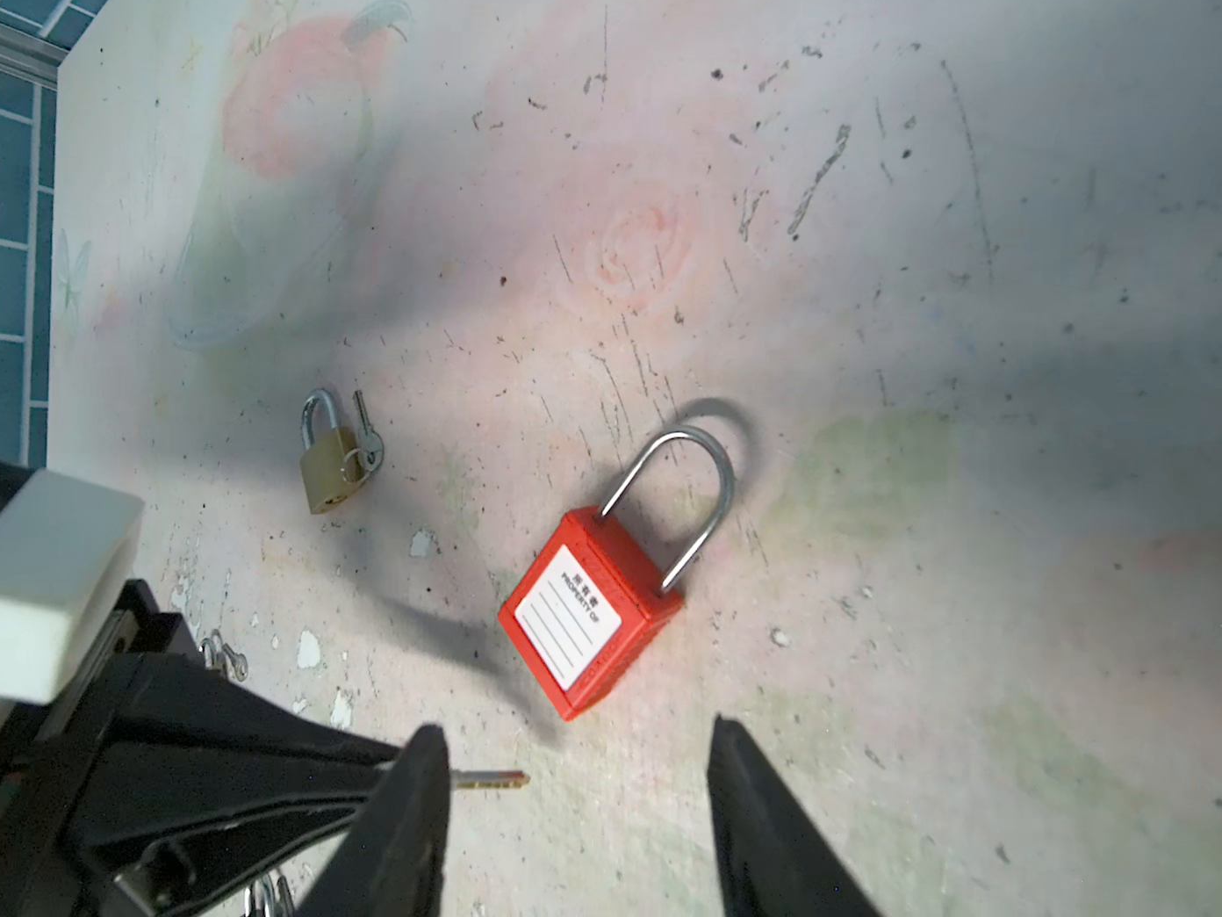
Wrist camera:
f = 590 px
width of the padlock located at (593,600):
4.0 centimeters
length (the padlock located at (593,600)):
8.5 centimeters
